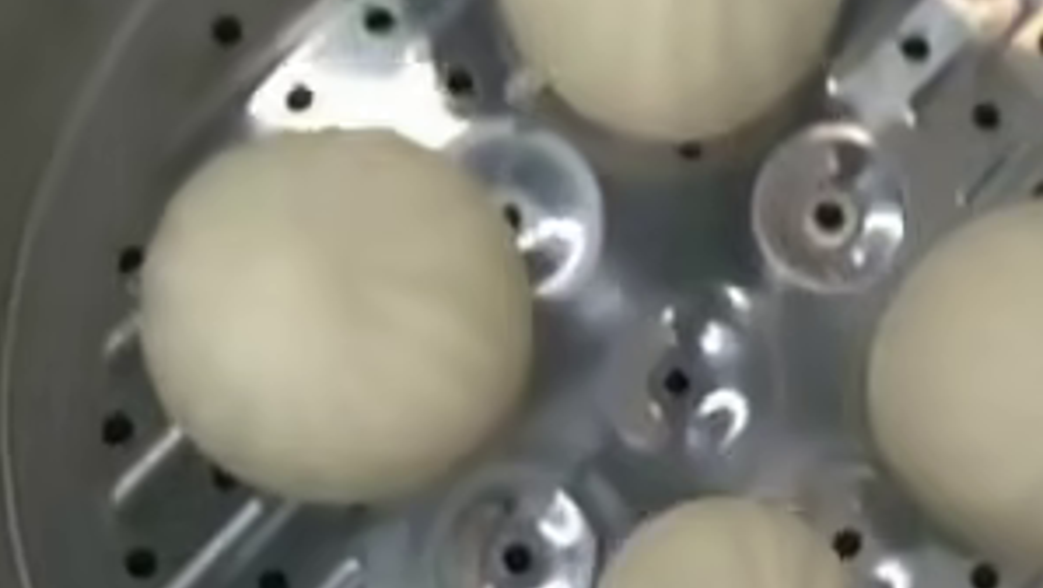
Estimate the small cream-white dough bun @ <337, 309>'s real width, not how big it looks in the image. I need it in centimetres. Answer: 6.8 centimeters
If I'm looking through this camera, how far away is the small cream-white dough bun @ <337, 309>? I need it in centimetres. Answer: 19.5 centimeters
